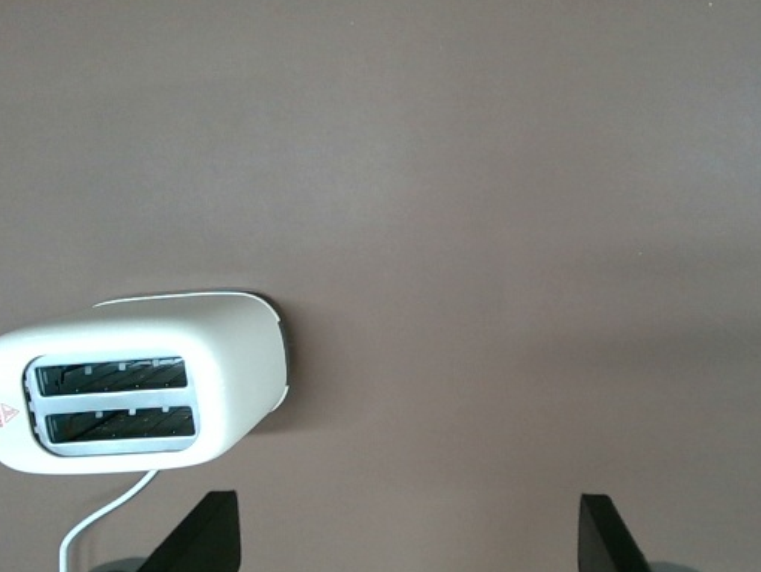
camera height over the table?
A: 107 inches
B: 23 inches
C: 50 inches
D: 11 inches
B

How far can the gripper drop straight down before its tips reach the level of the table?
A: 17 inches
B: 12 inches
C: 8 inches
A

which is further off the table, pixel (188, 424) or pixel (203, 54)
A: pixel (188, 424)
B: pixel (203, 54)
A

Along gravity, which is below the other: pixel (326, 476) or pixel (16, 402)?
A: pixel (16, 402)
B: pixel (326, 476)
B

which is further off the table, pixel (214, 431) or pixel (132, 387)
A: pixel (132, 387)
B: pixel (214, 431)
B

